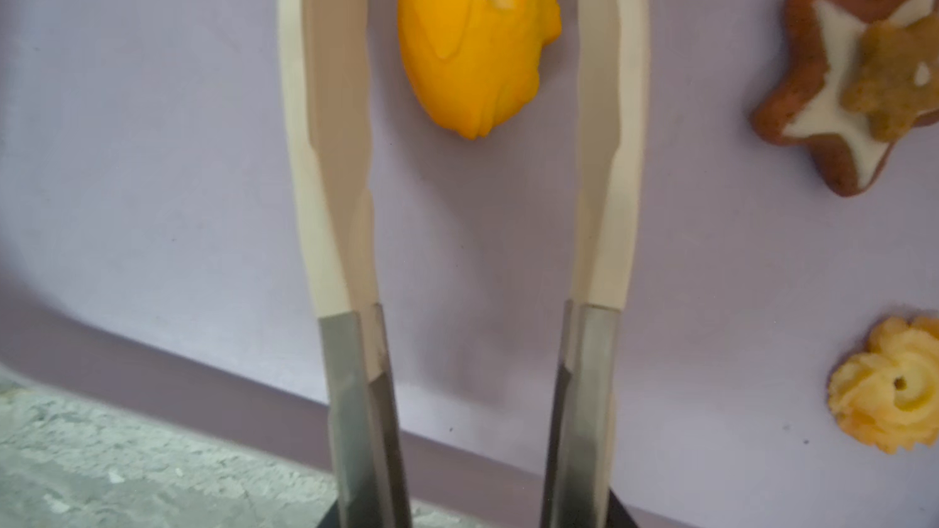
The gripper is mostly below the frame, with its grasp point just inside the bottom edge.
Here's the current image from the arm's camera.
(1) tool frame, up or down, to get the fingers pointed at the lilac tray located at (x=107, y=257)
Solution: You'd move up.
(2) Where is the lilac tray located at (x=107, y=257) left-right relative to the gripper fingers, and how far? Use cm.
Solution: 9.9 cm left, more or less.
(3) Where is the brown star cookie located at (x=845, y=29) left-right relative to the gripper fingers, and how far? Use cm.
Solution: 7.9 cm right, more or less.
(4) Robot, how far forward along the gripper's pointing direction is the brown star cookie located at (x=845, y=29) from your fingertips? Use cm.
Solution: Approx. 4.8 cm.
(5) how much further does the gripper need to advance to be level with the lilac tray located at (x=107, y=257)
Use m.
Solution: Around 0.033 m forward.
